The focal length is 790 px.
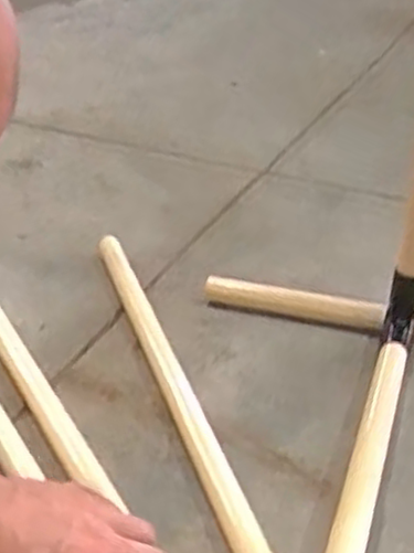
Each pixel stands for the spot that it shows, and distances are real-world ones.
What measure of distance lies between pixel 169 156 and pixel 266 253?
1.146 feet

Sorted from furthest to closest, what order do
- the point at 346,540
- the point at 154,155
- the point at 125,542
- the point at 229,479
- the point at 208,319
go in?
the point at 154,155 → the point at 208,319 → the point at 229,479 → the point at 346,540 → the point at 125,542

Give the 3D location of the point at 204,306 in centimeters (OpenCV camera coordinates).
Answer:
(-0.3, 3.4, 89.7)

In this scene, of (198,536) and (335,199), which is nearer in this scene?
(198,536)

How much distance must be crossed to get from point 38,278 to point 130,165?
37.2 cm

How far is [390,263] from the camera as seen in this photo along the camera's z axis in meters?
0.977

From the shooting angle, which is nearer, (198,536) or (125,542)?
(125,542)

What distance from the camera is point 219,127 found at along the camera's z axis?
53.75 inches

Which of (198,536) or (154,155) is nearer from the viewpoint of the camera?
(198,536)

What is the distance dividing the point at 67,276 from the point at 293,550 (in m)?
0.468

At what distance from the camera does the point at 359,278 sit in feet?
3.150

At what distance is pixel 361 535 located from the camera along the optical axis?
0.575 meters

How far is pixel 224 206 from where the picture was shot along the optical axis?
114.6 centimetres

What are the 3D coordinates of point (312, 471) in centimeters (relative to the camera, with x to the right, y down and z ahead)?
(9.3, 17.1, 67.9)

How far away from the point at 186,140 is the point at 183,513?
810mm

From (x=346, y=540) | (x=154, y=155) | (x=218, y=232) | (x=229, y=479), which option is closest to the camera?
(x=346, y=540)

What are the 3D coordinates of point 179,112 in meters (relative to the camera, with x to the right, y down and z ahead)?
(-0.050, -0.290, 1.437)

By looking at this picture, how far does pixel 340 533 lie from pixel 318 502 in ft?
0.262

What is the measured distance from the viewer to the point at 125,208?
3.745 ft

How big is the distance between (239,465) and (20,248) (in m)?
0.473

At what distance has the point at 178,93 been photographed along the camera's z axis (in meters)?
1.537

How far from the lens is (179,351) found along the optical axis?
0.833m

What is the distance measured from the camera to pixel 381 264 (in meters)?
0.984
